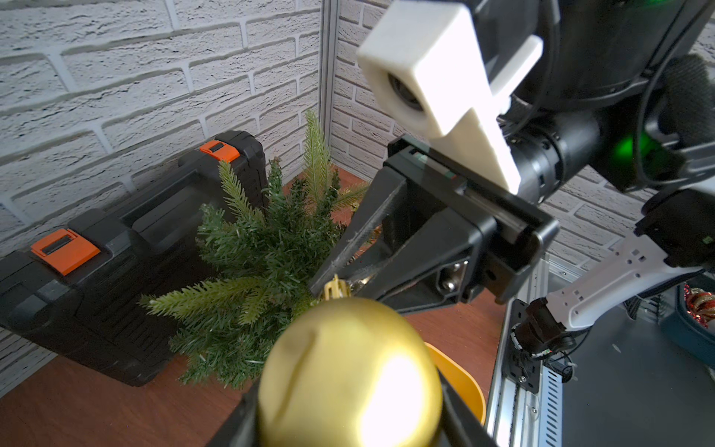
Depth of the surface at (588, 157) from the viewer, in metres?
0.166 metres
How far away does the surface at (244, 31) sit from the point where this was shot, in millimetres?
529 millimetres
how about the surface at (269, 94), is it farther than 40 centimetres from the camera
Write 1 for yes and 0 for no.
1
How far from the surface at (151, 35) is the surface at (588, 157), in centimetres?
60.2 centimetres
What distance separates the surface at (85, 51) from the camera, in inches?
13.9 inches
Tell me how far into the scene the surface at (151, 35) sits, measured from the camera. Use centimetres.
41.2 centimetres
